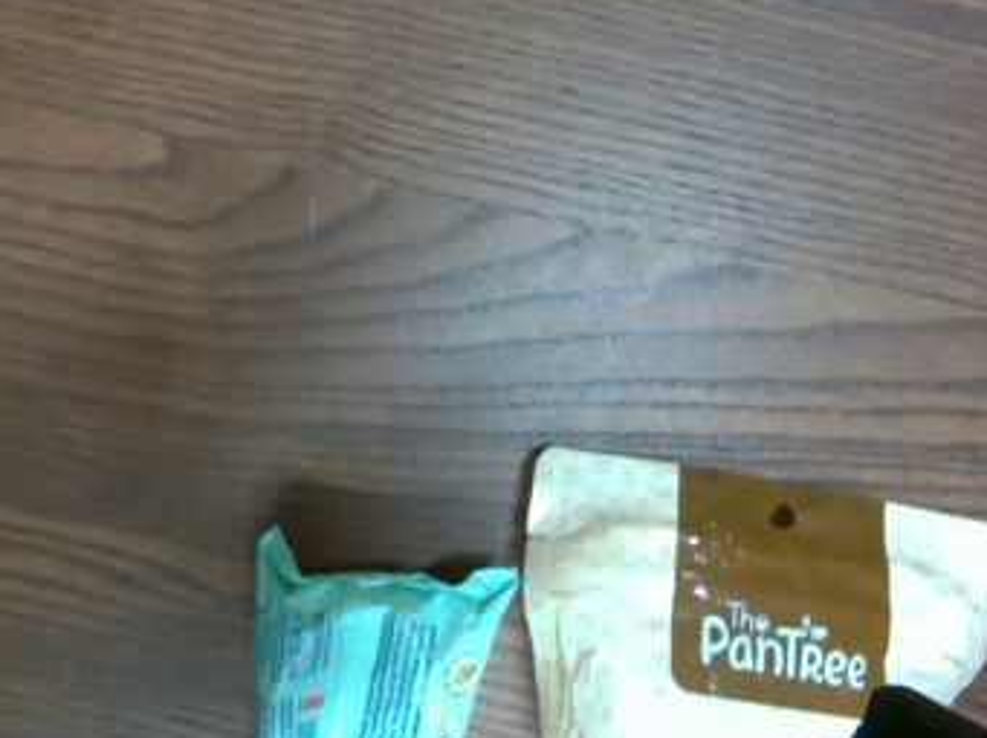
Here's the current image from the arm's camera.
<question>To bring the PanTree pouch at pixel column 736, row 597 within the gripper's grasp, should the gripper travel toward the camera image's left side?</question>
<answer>no</answer>
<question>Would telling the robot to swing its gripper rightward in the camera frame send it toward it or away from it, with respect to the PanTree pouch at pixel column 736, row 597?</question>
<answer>toward it</answer>
